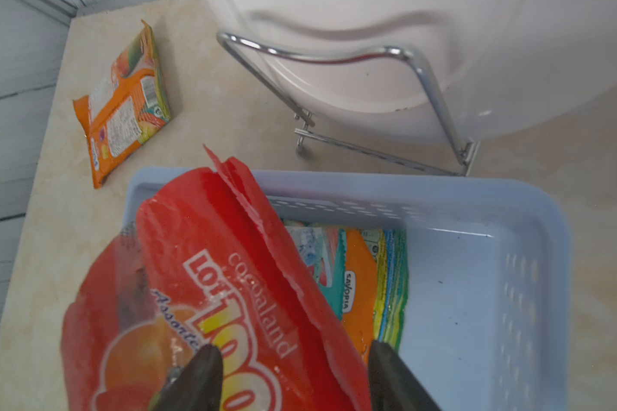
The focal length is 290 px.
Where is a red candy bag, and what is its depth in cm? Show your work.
Location: (234, 288)
Edges: (189, 346), (310, 276)
Span in the image = sqrt((310 - 189)^2 + (346 - 276)^2) = 140 px
Physical span: about 6.0 cm
Distance from the camera = focal length * physical span / span in the image = 290 * 6.0 / 140 = 12.4 cm
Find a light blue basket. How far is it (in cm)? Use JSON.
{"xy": [484, 349], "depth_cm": 16.5}
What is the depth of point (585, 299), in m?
0.15
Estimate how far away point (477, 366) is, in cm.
16.5
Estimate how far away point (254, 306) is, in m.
0.11
